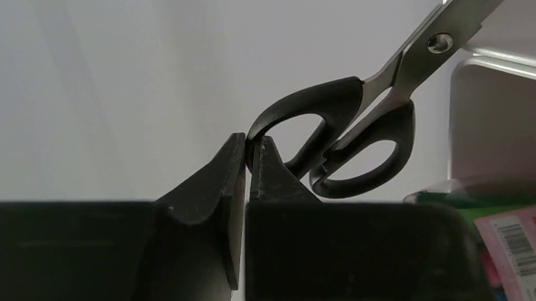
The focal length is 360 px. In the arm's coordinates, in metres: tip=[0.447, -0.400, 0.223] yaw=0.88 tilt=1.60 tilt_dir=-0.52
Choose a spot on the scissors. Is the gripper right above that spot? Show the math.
Scissors: at (453, 22)
Going straight down, the gripper lands at: (349, 136)
Offset right in the picture ≈ -0.047 m (as if seen from straight overhead; perspective puts the point's pixel right of the landing spot)
Offset up in the picture ≈ -0.014 m (as if seen from straight overhead; perspective puts the point's pixel above the landing spot)
Picture right, in the arm's axes = (cos(yaw), sin(yaw)) = (cos(0.88), sin(0.88)) = (0.637, 0.771)
Picture up, in the arm's axes = (-sin(yaw), cos(yaw)) = (-0.771, 0.637)
Move = offset right × picture right + offset up × picture up = -0.047 × (0.637, 0.771) + (-0.014) × (-0.771, 0.637) = (-0.019, -0.045) m
Target = tip + move = (0.447, -0.400) + (-0.019, -0.045) = (0.428, -0.445) m
Length of the move = √((-0.019)² + (-0.045)²) = 0.049 m
Lined up (within 0.02 m)? 0.049 ≥ 0.02, so no
